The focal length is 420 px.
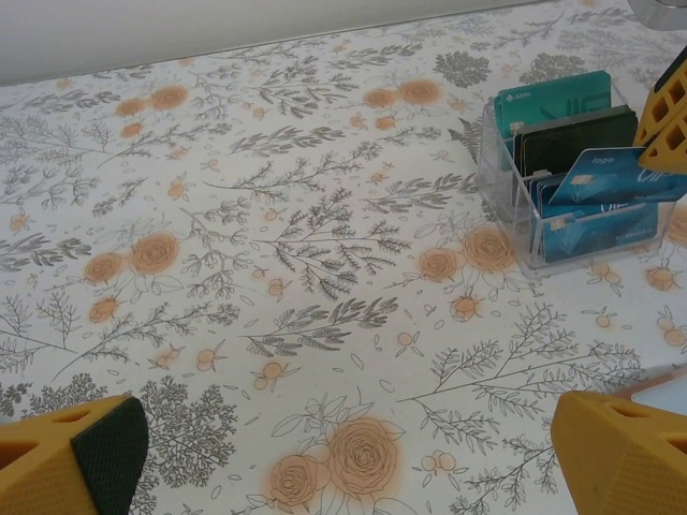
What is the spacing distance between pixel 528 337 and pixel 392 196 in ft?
0.494

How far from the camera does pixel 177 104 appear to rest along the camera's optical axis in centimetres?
44.0

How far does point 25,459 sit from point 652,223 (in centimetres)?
35.9

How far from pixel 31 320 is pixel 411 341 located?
0.917 feet

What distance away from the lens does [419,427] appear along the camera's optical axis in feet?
0.830

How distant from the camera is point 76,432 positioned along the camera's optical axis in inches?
2.90

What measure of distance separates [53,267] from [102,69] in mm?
278

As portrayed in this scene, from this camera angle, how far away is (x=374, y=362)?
0.908 feet

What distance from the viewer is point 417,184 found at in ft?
1.171

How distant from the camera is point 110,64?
0.494 meters

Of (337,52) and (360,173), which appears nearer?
(360,173)

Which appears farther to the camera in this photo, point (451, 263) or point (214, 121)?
point (214, 121)

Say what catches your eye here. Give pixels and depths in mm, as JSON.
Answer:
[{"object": "credit card", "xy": [607, 177], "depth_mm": 265}]

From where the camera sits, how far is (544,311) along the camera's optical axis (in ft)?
0.942

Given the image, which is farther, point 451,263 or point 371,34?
point 371,34

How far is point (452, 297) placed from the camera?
0.298 m

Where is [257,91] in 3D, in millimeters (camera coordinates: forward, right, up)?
(441, -86, 174)

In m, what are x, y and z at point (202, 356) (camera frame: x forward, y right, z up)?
(0.287, -0.093, -0.067)
